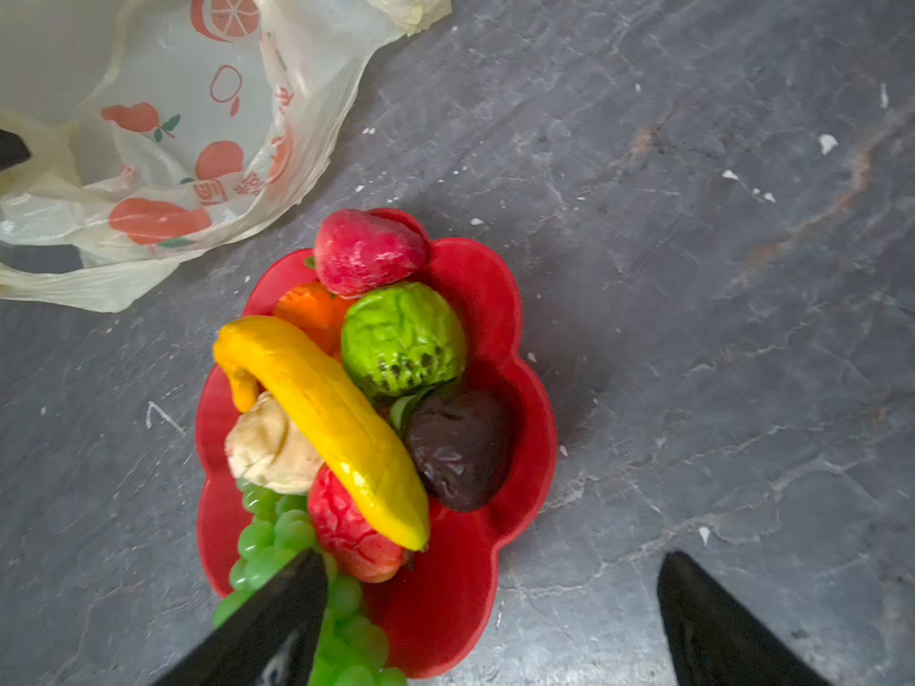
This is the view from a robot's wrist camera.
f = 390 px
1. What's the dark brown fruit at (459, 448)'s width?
5.3 centimeters
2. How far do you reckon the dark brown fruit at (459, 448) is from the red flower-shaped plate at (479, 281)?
9.0 centimeters
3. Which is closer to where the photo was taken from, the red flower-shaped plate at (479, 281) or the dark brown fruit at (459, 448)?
the dark brown fruit
